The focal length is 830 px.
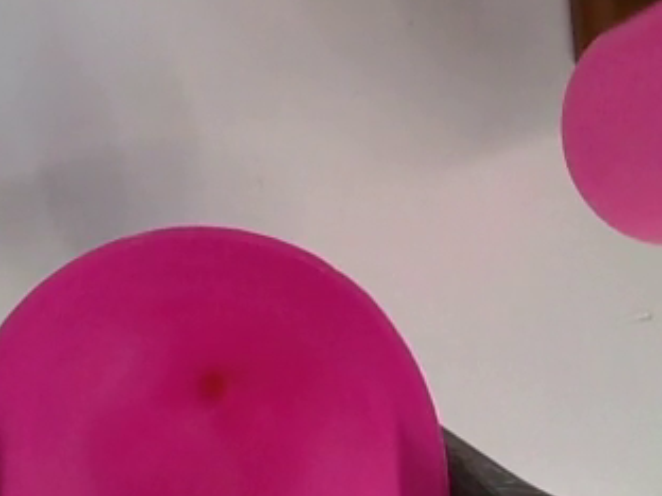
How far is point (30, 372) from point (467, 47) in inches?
13.23

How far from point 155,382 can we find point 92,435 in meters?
0.012

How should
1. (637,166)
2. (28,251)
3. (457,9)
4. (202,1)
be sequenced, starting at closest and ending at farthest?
(637,166) → (28,251) → (202,1) → (457,9)

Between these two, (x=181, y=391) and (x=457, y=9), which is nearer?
(x=181, y=391)

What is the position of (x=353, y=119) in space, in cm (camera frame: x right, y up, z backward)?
(0.9, 5.7, -38.9)

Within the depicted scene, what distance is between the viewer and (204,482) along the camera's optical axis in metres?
0.111

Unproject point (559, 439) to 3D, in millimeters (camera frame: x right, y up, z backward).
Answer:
(104, -89, -392)

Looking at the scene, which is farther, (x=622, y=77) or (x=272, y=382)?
(x=622, y=77)

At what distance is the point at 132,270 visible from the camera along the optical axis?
0.373 ft

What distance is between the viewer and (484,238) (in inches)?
15.65

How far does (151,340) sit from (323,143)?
279 millimetres

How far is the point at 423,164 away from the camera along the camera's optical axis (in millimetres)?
395

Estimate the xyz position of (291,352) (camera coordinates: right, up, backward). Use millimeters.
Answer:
(-6, -15, -116)

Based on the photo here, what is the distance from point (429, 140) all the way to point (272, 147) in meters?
0.074

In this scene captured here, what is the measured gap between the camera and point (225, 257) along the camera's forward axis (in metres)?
0.116

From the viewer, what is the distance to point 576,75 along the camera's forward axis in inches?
12.02

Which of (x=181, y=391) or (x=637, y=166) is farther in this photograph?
(x=637, y=166)

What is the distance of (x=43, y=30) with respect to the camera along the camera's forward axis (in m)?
0.358

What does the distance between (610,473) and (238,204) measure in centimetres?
21.3

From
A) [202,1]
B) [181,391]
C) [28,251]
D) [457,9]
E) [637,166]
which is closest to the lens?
[181,391]

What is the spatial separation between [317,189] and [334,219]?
0.015m

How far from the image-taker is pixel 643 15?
0.954 feet

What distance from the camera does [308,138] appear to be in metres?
0.382
